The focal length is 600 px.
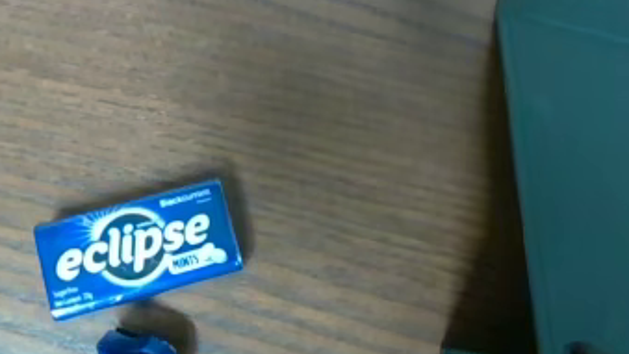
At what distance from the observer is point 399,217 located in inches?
10.88

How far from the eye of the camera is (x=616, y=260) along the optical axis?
223 millimetres

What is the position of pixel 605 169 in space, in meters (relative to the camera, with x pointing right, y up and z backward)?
(0.116, 0.003, -0.250)

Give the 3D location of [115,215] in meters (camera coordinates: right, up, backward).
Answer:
(-0.079, -0.015, -0.234)

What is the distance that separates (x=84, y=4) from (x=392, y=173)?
163 millimetres

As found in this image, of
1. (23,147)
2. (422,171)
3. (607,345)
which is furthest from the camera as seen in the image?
(422,171)

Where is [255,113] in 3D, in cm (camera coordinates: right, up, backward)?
(-2.8, 2.9, -27.4)

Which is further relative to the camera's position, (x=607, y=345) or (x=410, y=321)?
(x=410, y=321)

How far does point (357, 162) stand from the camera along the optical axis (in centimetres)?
27.8

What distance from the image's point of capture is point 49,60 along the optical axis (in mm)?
263

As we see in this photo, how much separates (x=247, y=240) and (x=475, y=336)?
0.109 meters

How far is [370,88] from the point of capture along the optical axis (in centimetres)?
28.5

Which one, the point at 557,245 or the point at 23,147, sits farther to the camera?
the point at 23,147

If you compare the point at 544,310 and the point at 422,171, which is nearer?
the point at 544,310

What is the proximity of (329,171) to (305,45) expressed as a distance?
0.061 metres

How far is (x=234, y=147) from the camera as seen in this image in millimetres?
270

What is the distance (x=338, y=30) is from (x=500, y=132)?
90mm

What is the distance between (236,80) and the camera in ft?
0.904

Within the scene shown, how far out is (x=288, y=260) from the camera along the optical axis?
0.265 meters

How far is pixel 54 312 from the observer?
0.739 ft

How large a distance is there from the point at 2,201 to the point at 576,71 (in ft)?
0.864

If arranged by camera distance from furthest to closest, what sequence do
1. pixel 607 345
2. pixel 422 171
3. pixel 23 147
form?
pixel 422 171, pixel 23 147, pixel 607 345

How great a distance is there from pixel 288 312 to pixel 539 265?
0.104 meters
